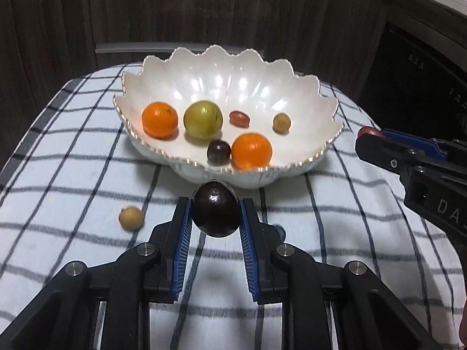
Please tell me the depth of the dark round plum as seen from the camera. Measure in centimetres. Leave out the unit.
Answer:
10.9
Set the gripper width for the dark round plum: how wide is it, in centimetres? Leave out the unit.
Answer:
2.8
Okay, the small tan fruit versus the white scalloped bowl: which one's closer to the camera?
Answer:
small tan fruit
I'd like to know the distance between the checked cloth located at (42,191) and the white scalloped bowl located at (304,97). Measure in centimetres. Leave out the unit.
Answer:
37.6
